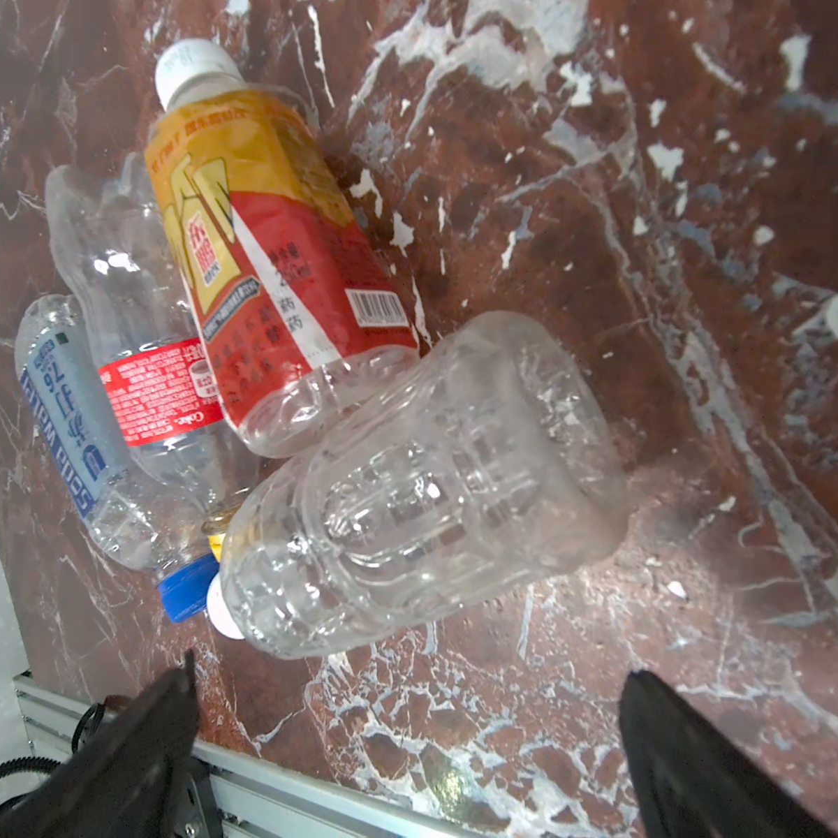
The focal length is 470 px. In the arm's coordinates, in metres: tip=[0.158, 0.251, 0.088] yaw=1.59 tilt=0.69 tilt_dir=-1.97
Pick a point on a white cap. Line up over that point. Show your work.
White cap: at (193, 56)
Spot straight below the gripper: (471, 616)
Error right in the picture ≈ -0.114 m
Error up in the picture ≈ 0.150 m
Picture right, in the arm's axes = (cos(yaw), sin(yaw)) = (cos(1.59), sin(1.59)) = (-0.019, 1.000)
Picture up, in the arm's axes = (-sin(yaw), cos(yaw)) = (-1.000, -0.019)
Move = error right * picture right + error up * picture up = -0.114 * (-0.019, 1.000) + 0.150 * (-1.000, -0.019) = (-0.148, -0.117) m
New position = tip + move = (0.158, 0.251) + (-0.148, -0.117) = (0.010, 0.134) m
Length of the move = sqrt((-0.148)^2 + (-0.117)^2) = 0.189 m
Lined up before the move (within 0.02 m)? 0.189 >= 0.02, so no
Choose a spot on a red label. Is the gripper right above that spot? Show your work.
Red label: at (161, 382)
Spot straight below the gripper: (471, 616)
Error right in the picture ≈ -0.128 m
Error up in the picture ≈ 0.046 m
Picture right, in the arm's axes = (cos(yaw), sin(yaw)) = (cos(1.59), sin(1.59)) = (-0.019, 1.000)
Picture up, in the arm's axes = (-sin(yaw), cos(yaw)) = (-1.000, -0.019)
Move = error right * picture right + error up * picture up = -0.128 * (-0.019, 1.000) + 0.046 * (-1.000, -0.019) = (-0.044, -0.129) m
New position = tip + move = (0.158, 0.251) + (-0.044, -0.129) = (0.114, 0.122) m
Length of the move = sqrt((-0.044)^2 + (-0.129)^2) = 0.136 m
Lined up (within 0.02 m)? 0.136 >= 0.02, so no
